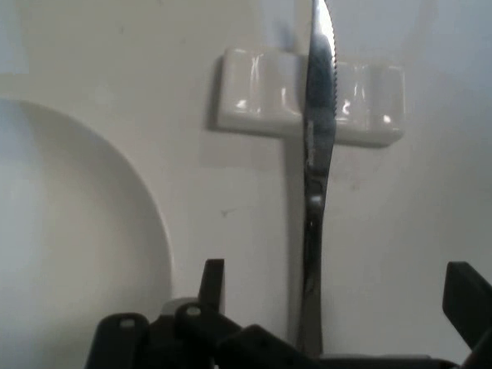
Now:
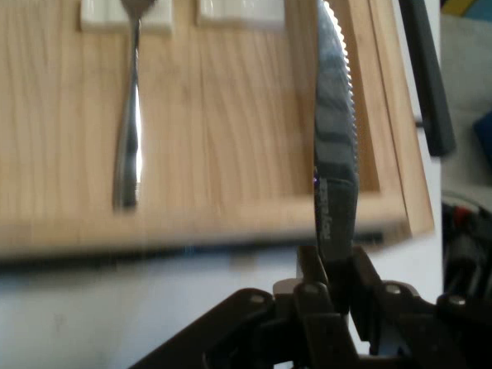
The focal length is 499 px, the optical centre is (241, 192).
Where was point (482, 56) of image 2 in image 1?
out of view
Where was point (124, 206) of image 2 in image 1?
out of view
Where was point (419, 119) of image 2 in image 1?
out of view
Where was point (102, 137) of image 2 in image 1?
out of view
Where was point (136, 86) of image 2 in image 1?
out of view
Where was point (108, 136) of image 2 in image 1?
out of view
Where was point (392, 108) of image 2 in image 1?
out of view
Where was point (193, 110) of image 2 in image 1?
out of view
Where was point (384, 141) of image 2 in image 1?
out of view
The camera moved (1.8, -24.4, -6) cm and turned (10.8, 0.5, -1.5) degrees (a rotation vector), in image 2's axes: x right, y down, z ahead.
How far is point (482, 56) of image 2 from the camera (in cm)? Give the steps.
Same point in image 1: out of view, so can't triangulate
Depth by eye ≈ 122.3 cm
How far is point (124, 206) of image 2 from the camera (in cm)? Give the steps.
Same point in image 1: out of view, so can't triangulate
Depth by eye ≈ 39.2 cm
